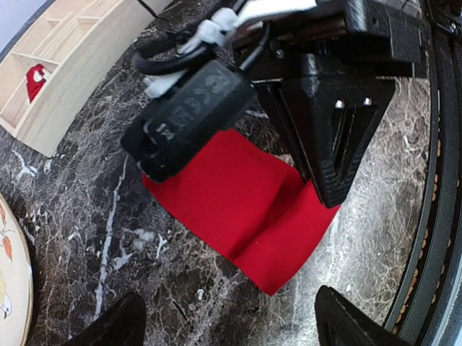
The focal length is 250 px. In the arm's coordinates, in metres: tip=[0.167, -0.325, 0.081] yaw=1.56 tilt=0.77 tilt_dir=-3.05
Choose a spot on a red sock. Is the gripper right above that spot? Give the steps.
Red sock: pixel (247, 203)
Going straight down, the gripper lands at: (240, 285)
Offset right in the image ≈ 0.007 m
Offset up in the image ≈ 0.057 m
Image right, in the arm's axes = (cos(yaw), sin(yaw)) = (cos(1.56), sin(1.56)) = (0.011, 1.000)
Image up, in the arm's axes = (-sin(yaw), cos(yaw)) = (-1.000, 0.011)
Move = offset right * image right + offset up * image up = 0.007 * (0.011, 1.000) + 0.057 * (-1.000, 0.011) = (-0.057, 0.008) m
Target = tip + move = (0.167, -0.325) + (-0.057, 0.008) = (0.110, -0.317) m
Distance to move = sqrt((-0.057)^2 + 0.008^2) = 0.058 m
Lined up (within 0.02 m)? 0.058 >= 0.02, so no
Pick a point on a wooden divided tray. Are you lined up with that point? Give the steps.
Wooden divided tray: pixel (97, 35)
Going straight down, the gripper lands at: (240, 285)
Offset right in the image ≈ -0.129 m
Offset up in the image ≈ 0.216 m
Image right, in the arm's axes = (cos(yaw), sin(yaw)) = (cos(1.56), sin(1.56)) = (0.011, 1.000)
Image up, in the arm's axes = (-sin(yaw), cos(yaw)) = (-1.000, 0.011)
Move = offset right * image right + offset up * image up = -0.129 * (0.011, 1.000) + 0.216 * (-1.000, 0.011) = (-0.217, -0.127) m
Target = tip + move = (0.167, -0.325) + (-0.217, -0.127) = (-0.050, -0.452) m
Distance to move = sqrt((-0.217)^2 + (-0.127)^2) = 0.251 m
Lined up (within 0.02 m)? 0.251 >= 0.02, so no
